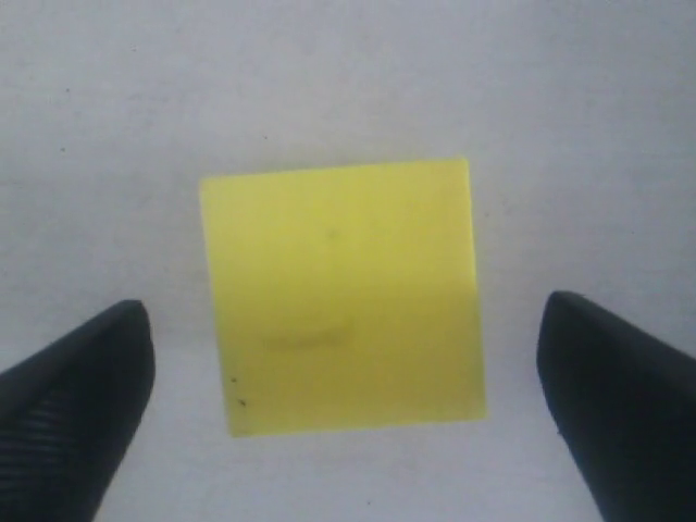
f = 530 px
- I need to know: is point [183, 103] over 41 centimeters from the camera? True or false?
- false
- What is the distance between the camera and point [521, 40]?
- about 17.5 centimeters
- How far is point [576, 283] from where the picture was taken?
- about 17.7 centimeters
- what depth is point [71, 102] at
- about 18.1 centimeters
- Check which of point [214, 295] and point [623, 30] is farther from the camera.
- point [623, 30]
- Need depth of point [560, 73] from the camera.
- about 17.5 centimeters
- What is the true 3D distance from point [521, 40] to point [576, 283]?
- about 8.1 centimeters
- Please estimate how far point [214, 295] lies from point [71, 102].
- about 10.9 centimeters
